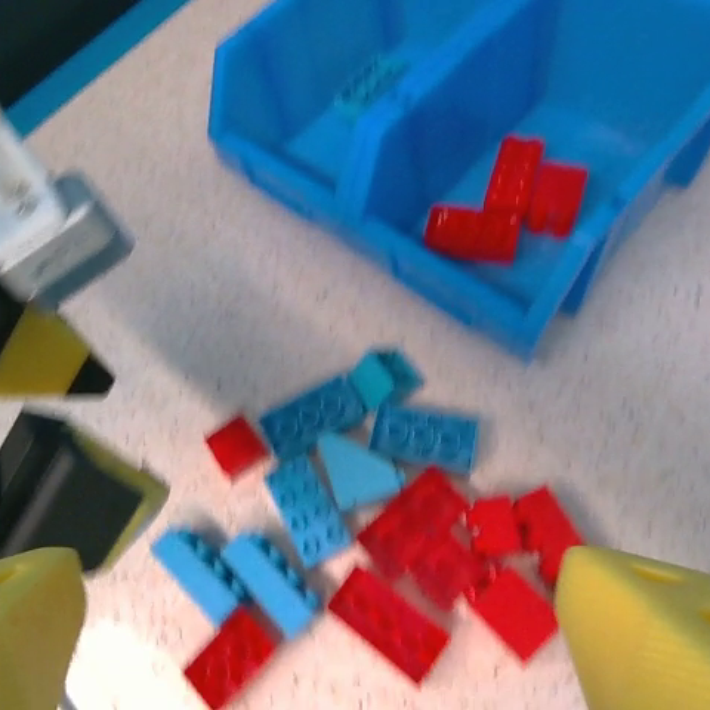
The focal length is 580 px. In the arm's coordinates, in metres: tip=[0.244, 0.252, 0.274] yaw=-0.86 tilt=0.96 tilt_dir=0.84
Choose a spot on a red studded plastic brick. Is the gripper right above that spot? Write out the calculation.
Red studded plastic brick: at (400, 632)
Going straight down, the gripper lands at: (404, 637)
Gap right in the picture ≈ -0.002 m
Gap up in the picture ≈ 0.003 m
Picture right, in the arm's axes = (cos(yaw), sin(yaw)) = (cos(-0.86), sin(-0.86)) = (0.652, -0.758)
Picture up, in the arm's axes = (-sin(yaw), cos(yaw)) = (0.758, 0.652)
Move = gap right * picture right + gap up * picture up = -0.002 * (0.652, -0.758) + 0.003 * (0.758, 0.652) = (0.001, 0.003) m
Target = tip + move = (0.244, 0.252) + (0.001, 0.003) = (0.245, 0.255) m
Distance to move = sqrt(0.001^2 + 0.003^2) = 0.003 m
Lined up (within 0.02 m)? 0.003 < 0.02, so yes
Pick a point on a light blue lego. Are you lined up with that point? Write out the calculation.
Light blue lego: at (274, 585)
Going straight down, the gripper lands at: (404, 637)
Gap right in the picture ≈ -0.071 m
Gap up in the picture ≈ 0.028 m
Picture right, in the arm's axes = (cos(yaw), sin(yaw)) = (cos(-0.86), sin(-0.86)) = (0.652, -0.758)
Picture up, in the arm's axes = (-sin(yaw), cos(yaw)) = (0.758, 0.652)
Move = gap right * picture right + gap up * picture up = -0.071 * (0.652, -0.758) + 0.028 * (0.758, 0.652) = (-0.025, 0.072) m
Target = tip + move = (0.244, 0.252) + (-0.025, 0.072) = (0.219, 0.324) m
Distance to move = sqrt((-0.025)^2 + 0.072^2) = 0.076 m
Lined up (within 0.02 m)? 0.076 >= 0.02, so no
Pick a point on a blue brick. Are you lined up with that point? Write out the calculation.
Blue brick: at (429, 437)
Going straight down, the gripper lands at: (404, 637)
Gap right in the picture ≈ 0.023 m
Gap up in the picture ≈ 0.113 m
Picture right, in the arm's axes = (cos(yaw), sin(yaw)) = (cos(-0.86), sin(-0.86)) = (0.652, -0.758)
Picture up, in the arm's axes = (-sin(yaw), cos(yaw)) = (0.758, 0.652)
Move = gap right * picture right + gap up * picture up = 0.023 * (0.652, -0.758) + 0.113 * (0.758, 0.652) = (0.101, 0.056) m
Target = tip + move = (0.244, 0.252) + (0.101, 0.056) = (0.345, 0.308) m
Distance to move = sqrt(0.101^2 + 0.056^2) = 0.115 m
Lined up (within 0.02 m)? 0.115 >= 0.02, so no
